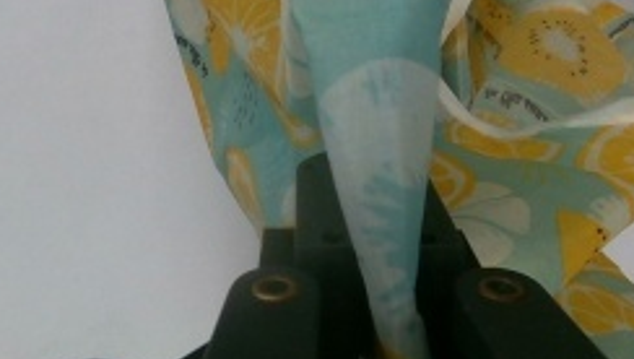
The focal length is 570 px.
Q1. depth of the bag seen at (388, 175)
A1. 0.080m.

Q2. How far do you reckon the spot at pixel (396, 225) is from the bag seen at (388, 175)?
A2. 0.007m.

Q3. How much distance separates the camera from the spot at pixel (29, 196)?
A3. 0.318m.

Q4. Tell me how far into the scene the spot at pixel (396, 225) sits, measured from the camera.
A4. 0.081m.

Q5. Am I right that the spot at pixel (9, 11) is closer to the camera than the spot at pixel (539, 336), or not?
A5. No.

